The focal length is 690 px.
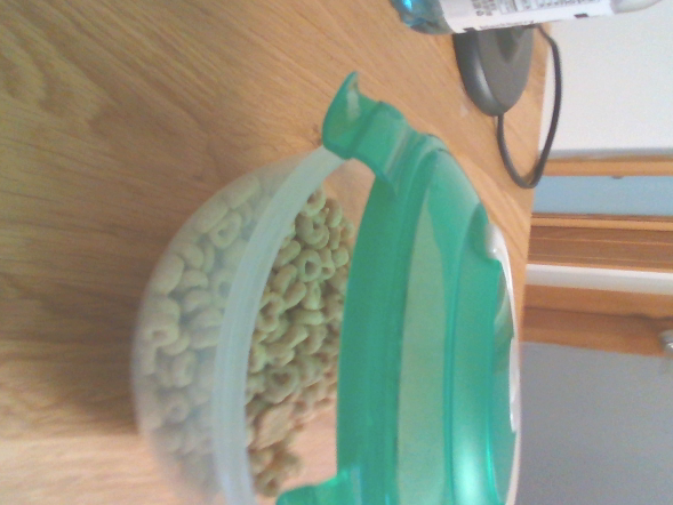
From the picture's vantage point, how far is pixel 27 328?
23.1 cm

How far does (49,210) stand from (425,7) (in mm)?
243

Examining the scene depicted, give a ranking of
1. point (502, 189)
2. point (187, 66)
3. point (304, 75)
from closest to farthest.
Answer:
point (187, 66), point (304, 75), point (502, 189)

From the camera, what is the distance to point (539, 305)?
1.93 metres

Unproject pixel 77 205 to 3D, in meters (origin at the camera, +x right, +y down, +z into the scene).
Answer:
(-0.090, -0.017, 0.242)

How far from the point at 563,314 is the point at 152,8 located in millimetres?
1827

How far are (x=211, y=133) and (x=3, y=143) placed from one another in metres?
0.09

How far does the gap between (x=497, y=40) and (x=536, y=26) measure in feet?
0.49

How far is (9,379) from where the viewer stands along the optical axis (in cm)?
22.7

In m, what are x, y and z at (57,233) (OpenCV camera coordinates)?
(-0.095, -0.006, 0.236)

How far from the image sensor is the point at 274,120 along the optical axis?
325 millimetres

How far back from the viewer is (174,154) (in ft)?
0.91

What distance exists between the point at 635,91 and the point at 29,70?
0.70 metres

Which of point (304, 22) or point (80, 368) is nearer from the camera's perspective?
point (80, 368)

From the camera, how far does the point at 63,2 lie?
0.757 ft

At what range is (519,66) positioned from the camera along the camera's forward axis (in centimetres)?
55.2

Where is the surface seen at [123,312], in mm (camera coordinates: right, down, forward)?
(-80, 23, 262)

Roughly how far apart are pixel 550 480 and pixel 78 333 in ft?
5.49

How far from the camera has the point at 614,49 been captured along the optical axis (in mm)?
716

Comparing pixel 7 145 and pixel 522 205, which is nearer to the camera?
pixel 7 145

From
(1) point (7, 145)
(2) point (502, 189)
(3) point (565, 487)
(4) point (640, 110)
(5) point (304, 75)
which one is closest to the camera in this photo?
(1) point (7, 145)

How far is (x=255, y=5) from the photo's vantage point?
30.8 cm

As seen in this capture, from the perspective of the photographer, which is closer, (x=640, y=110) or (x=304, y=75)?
(x=304, y=75)
